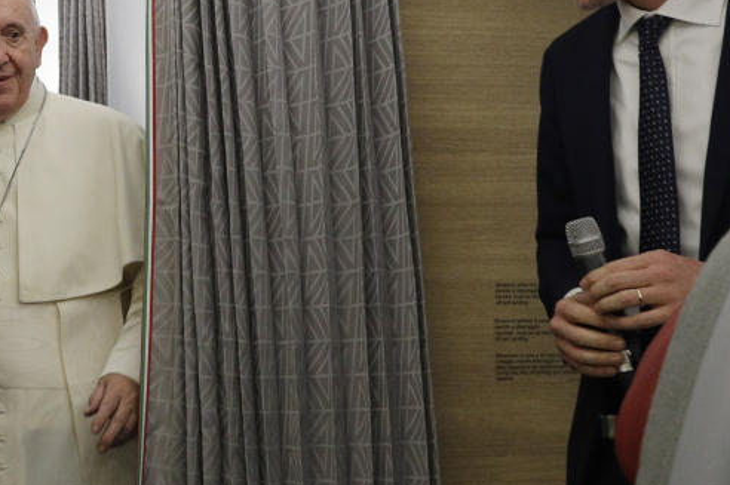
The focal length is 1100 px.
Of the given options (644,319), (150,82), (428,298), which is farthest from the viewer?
(428,298)

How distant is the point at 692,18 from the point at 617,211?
377 millimetres

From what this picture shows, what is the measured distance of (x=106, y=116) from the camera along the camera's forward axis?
2793mm

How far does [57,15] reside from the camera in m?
5.32

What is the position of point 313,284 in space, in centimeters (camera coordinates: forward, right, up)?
(245, -11, -9)

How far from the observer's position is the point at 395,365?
2.55m

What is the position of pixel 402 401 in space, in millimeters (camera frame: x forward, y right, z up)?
(2538, 85, -364)

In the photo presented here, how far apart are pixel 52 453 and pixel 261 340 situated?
567 millimetres

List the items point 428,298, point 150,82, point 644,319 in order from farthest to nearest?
point 428,298
point 150,82
point 644,319

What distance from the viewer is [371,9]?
263cm

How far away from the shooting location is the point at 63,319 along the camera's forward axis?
2.56 metres

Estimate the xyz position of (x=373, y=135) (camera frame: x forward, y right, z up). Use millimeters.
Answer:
(2602, 18, 251)

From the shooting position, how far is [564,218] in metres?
2.27

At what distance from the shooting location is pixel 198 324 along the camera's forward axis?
2.34 metres

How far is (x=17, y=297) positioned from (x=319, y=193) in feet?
2.50

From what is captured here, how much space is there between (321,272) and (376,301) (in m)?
0.17

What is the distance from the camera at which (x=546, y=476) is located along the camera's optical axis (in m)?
2.92

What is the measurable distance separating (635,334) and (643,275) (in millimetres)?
167

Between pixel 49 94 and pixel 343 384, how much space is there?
43.4 inches

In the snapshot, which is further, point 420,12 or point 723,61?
point 420,12

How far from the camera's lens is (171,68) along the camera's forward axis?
2.39 metres

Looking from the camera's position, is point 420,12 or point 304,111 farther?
point 420,12

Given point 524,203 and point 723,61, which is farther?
point 524,203
